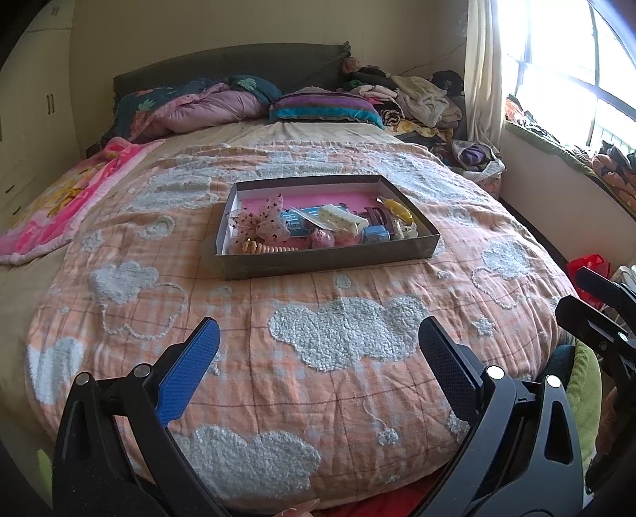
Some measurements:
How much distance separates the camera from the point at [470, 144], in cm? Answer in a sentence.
In camera coordinates, the point at [470, 144] has a depth of 135.4 centimeters.
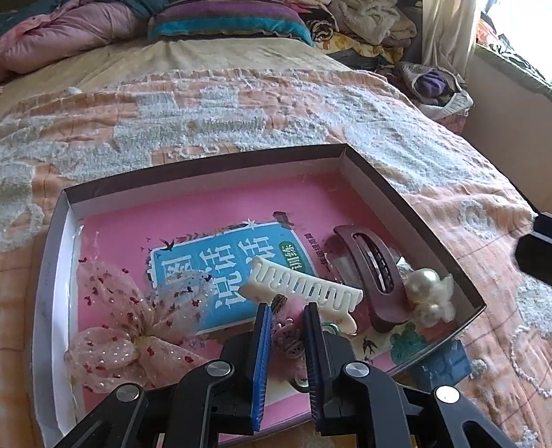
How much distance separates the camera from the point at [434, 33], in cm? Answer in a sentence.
In camera coordinates, the point at [434, 33] has a depth of 127.1 centimeters.
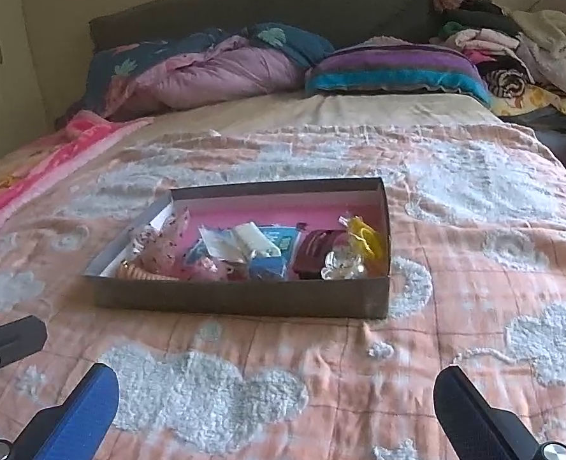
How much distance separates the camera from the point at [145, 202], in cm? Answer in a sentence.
In camera coordinates, the point at [145, 202] has a depth of 62.1 centimeters.
